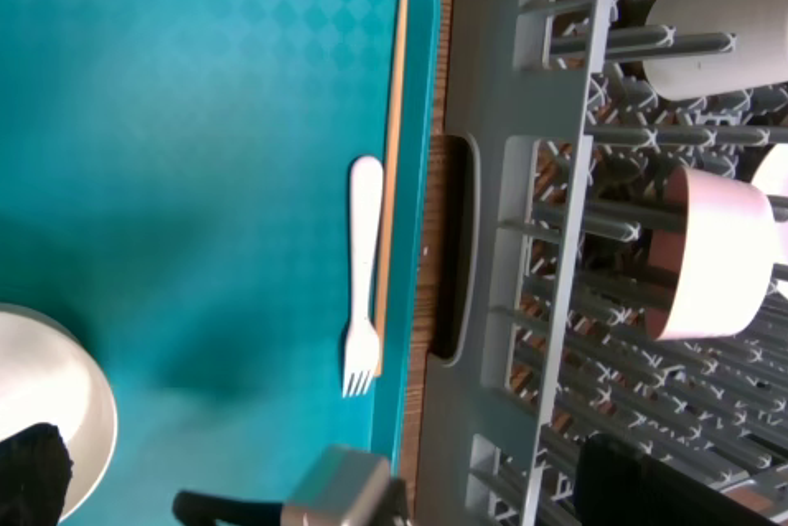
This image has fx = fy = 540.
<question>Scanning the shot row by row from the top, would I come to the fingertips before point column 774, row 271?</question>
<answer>no</answer>
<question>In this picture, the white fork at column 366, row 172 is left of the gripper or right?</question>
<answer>right</answer>
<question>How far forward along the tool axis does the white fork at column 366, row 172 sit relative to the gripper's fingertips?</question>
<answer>24.0 centimeters</answer>
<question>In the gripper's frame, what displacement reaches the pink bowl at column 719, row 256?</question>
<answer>24.3 centimeters right; 6.7 centimeters down; 22.3 centimeters forward</answer>
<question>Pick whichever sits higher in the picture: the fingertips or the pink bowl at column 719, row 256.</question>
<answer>the pink bowl at column 719, row 256</answer>
